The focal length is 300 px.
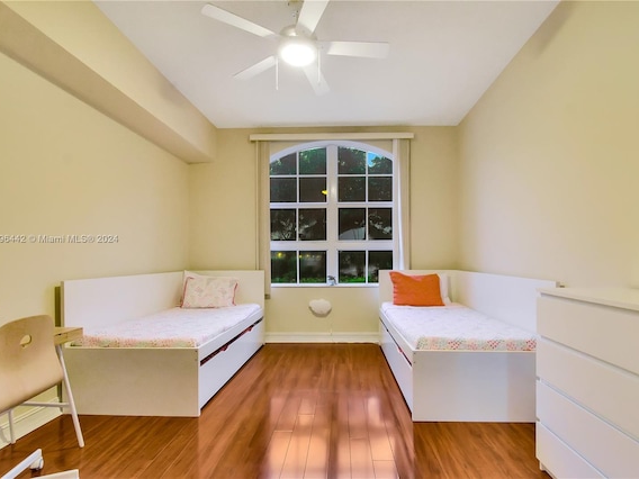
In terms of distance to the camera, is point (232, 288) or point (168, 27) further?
point (232, 288)

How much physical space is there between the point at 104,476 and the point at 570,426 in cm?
214

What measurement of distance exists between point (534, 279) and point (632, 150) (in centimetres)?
98

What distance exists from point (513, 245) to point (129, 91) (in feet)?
10.2

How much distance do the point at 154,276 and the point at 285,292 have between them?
1.42 meters

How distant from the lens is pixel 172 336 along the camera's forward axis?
2125 millimetres

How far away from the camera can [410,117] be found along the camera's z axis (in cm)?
336

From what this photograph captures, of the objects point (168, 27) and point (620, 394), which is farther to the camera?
point (168, 27)

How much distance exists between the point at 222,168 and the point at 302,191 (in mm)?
1029

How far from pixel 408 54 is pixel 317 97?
3.17 feet

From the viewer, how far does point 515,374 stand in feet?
6.03

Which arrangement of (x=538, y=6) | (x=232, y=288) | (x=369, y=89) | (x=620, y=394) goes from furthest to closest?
(x=232, y=288), (x=369, y=89), (x=538, y=6), (x=620, y=394)

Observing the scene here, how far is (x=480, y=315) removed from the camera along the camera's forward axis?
261 cm

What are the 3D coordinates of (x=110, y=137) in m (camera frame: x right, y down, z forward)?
(-1.71, -0.84, 2.56)

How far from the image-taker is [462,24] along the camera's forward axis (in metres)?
1.94

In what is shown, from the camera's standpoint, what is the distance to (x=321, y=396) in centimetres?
225

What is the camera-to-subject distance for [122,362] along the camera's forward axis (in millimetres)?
2078

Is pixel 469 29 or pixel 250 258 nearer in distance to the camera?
pixel 469 29

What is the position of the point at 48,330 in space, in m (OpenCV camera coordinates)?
(-1.32, 0.44, 1.54)

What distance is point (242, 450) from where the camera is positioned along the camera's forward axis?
1663 mm

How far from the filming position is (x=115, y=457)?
165 centimetres

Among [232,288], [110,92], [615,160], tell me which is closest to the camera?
[615,160]

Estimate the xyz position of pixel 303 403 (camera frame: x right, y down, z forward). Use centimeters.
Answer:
(-11, 117, 216)
